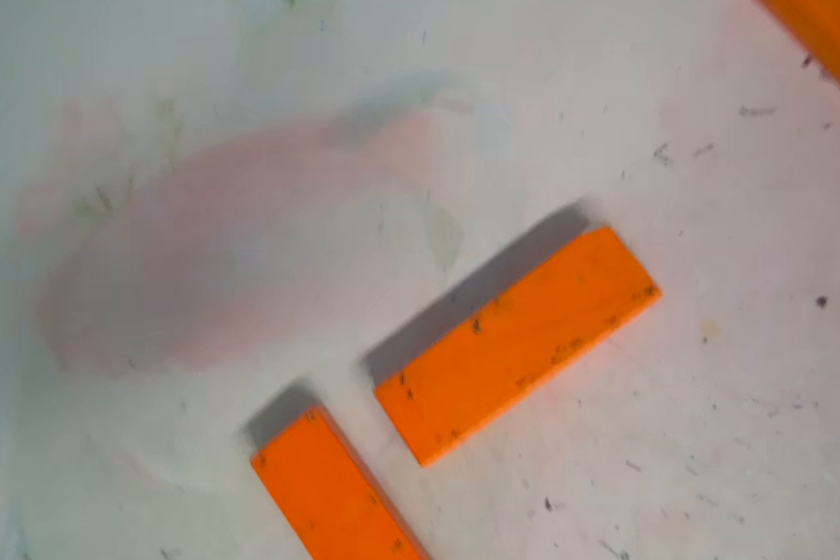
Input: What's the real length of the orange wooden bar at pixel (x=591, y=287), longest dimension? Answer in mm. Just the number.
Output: 88
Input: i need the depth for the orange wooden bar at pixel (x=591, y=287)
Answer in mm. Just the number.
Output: 198
